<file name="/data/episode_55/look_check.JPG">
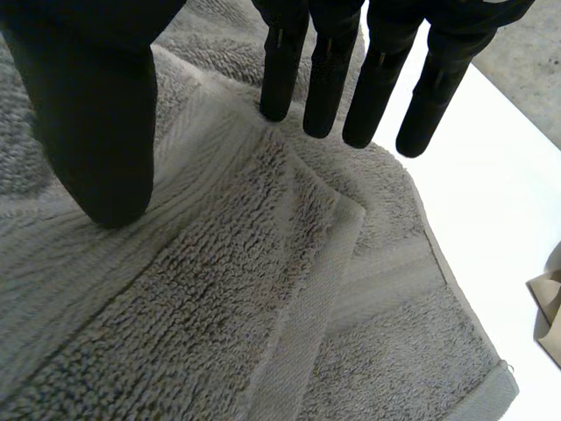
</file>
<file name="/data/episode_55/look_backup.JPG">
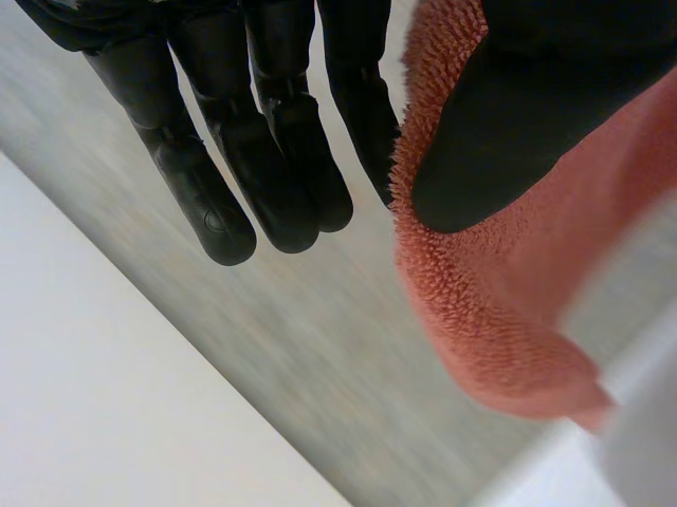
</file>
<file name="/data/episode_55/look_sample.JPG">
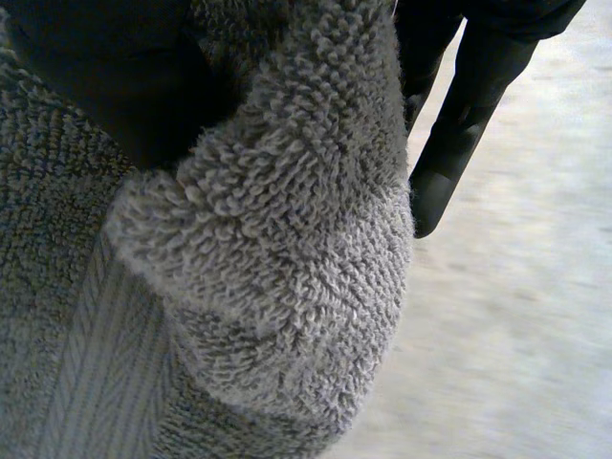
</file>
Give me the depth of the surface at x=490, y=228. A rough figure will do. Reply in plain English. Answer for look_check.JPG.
About 291 mm from the camera.
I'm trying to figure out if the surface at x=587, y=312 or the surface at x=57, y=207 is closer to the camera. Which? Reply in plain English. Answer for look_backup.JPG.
The surface at x=587, y=312 is closer.
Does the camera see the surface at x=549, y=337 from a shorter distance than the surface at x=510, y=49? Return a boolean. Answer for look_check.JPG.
true
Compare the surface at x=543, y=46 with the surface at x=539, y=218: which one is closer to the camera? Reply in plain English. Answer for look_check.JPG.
The nearer one is the surface at x=539, y=218.
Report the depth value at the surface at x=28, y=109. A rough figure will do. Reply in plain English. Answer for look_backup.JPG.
I'd estimate 683 mm.
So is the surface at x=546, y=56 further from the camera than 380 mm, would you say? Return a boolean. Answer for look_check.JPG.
true
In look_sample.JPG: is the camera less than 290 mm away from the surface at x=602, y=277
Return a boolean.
false
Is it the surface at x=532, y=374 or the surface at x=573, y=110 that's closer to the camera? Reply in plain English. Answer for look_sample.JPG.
The surface at x=532, y=374 is closer.
